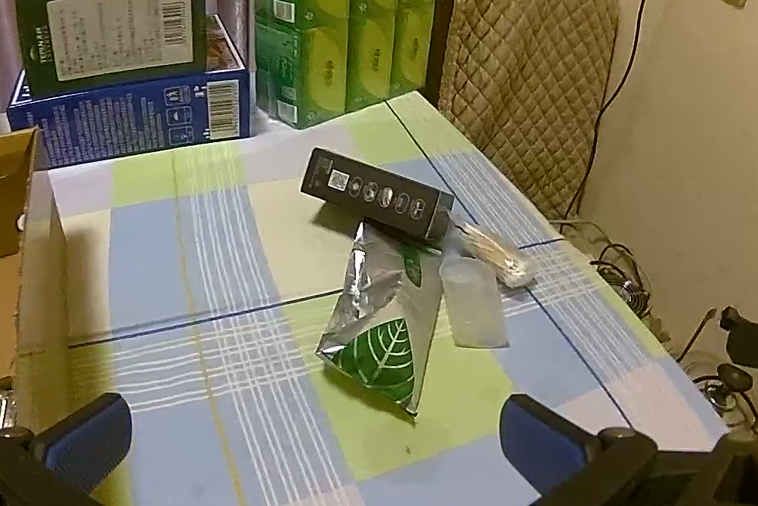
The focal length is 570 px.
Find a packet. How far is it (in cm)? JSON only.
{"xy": [379, 330], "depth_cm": 40.6}
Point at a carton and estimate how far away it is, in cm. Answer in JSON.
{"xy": [111, 10], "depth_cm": 51.4}
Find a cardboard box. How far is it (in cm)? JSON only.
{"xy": [128, 119], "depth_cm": 60.0}
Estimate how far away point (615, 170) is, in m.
1.028
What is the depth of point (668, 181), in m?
0.903
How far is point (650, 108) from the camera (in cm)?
90.3
